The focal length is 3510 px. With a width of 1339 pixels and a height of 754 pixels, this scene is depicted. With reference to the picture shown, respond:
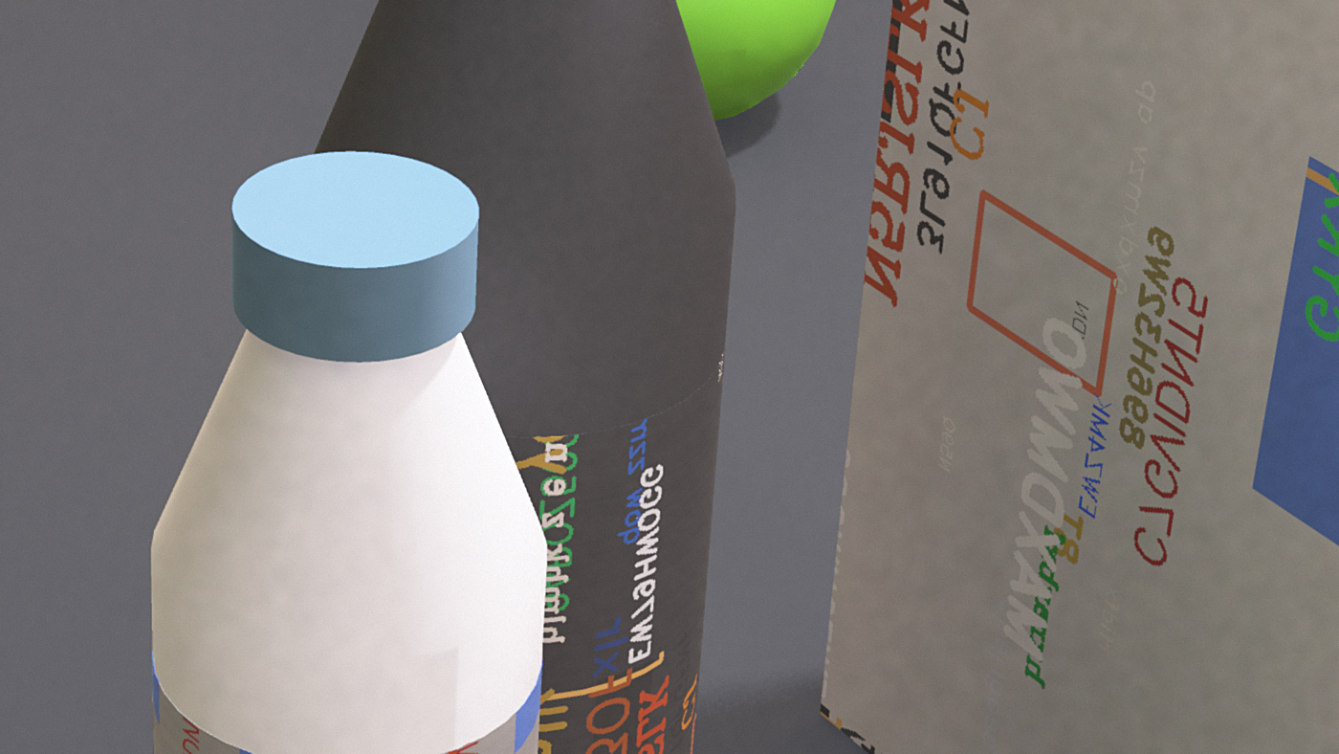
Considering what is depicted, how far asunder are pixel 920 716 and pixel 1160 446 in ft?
0.294

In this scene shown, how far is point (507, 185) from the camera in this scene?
461mm

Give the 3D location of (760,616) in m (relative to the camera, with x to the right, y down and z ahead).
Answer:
(0.017, 0.044, 0.645)

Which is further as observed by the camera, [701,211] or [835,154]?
[835,154]

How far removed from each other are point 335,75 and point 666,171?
0.370 meters

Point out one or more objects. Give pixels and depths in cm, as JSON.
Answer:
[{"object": "bottle", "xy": [349, 492], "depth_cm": 42.8}]

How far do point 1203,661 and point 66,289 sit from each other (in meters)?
0.297

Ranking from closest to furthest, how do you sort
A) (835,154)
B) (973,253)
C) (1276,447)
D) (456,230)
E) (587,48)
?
1. (456,230)
2. (587,48)
3. (1276,447)
4. (973,253)
5. (835,154)

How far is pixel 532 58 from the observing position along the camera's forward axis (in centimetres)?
45.8

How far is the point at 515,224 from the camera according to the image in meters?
0.462

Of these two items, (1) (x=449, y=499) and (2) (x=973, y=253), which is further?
(2) (x=973, y=253)

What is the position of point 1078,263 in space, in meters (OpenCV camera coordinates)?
(0.062, -0.017, 0.529)

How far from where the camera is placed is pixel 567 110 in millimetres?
460

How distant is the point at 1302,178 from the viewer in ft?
1.589

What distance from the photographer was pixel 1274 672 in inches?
20.32

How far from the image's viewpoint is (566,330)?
46.8 centimetres

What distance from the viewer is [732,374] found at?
720mm

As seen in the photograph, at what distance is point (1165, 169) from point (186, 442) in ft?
0.810
